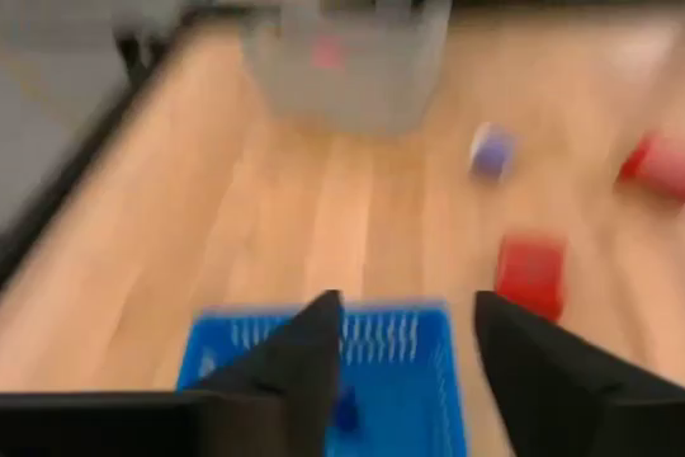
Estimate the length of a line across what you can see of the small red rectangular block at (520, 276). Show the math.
Actual span ≈ 4.2 cm
Endpoints: (496, 274), (560, 280)
Apparent span = √((560 - 496)² + (280 - 274)²) = 64 px
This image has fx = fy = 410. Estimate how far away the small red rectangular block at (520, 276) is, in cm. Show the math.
Depth = focal length · actual span / apparent span = 410 · 4.2 / 64 = 26.9 cm
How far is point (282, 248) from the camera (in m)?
0.348
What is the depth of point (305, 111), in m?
0.453
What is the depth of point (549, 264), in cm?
28.6
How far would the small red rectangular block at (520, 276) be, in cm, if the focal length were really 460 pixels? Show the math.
Depth = focal length · actual span / apparent span = 460 · 4.2 / 64 = 30.2 cm
